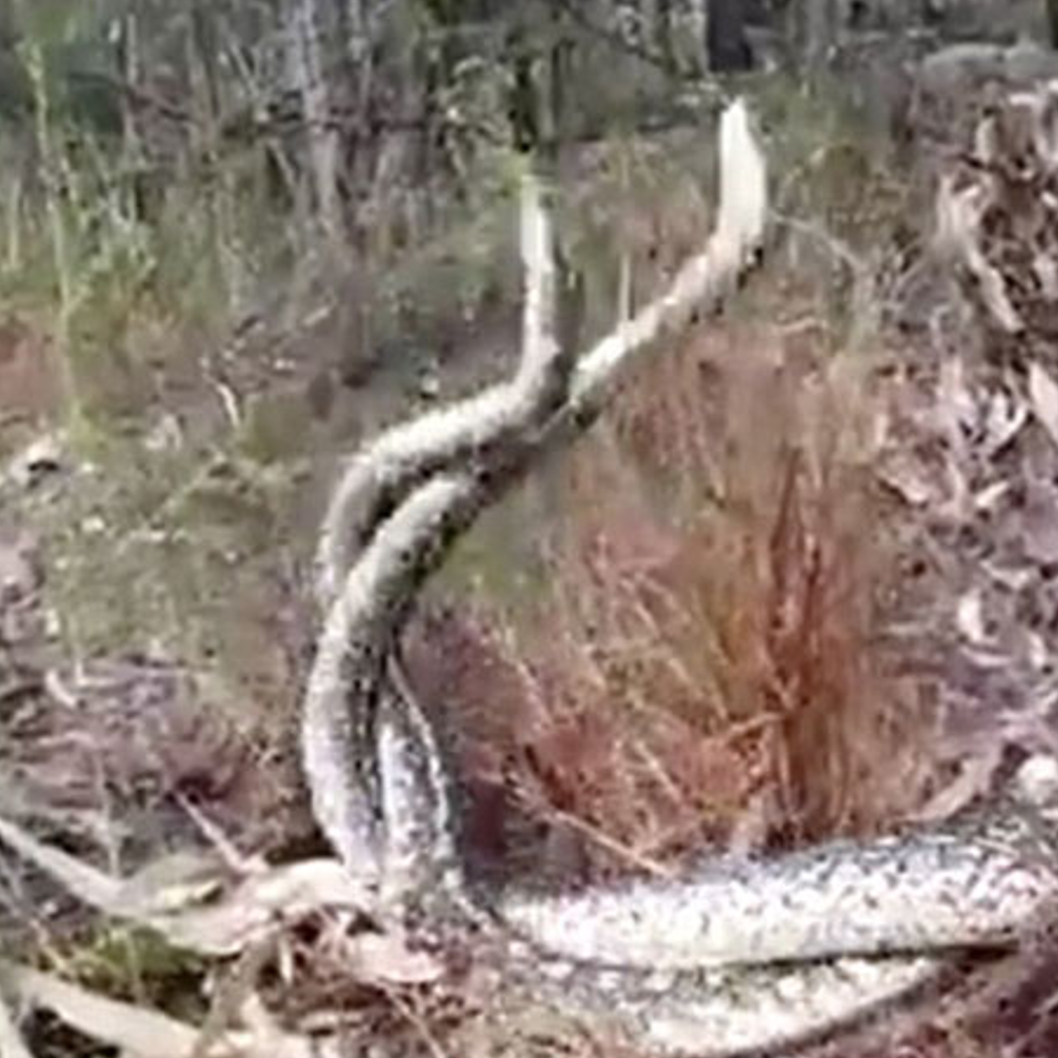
1. I want to know how far the brown grass clump located at (711, 619) is from the camera. In feet, please. No need to be exact. Answer in a sentence.
In this image, the depth of the brown grass clump located at (711, 619) is roughly 11 ft.
2. Checking: how far is the surface at (464, 356) from my camera right now? In feet, please. No need to be exact. Answer in a sentence.
Along the camera's viewing axis, the surface at (464, 356) is 11 ft out.
3. Depth to the surface at (325, 219), please. In feet, please. No need to be exact. Answer in a sentence.
The z-distance from the camera to the surface at (325, 219) is 11 ft.
4. Estimate the camera's range to the surface at (95, 186). In feet, please. No need to be exact. Tell me briefly.
The depth of the surface at (95, 186) is 11 ft.
5. camera to the surface at (504, 485) distance pls
In feet, please. No need to be exact. Answer in a sentence.
The distance between the lens and the surface at (504, 485) is 11 ft.
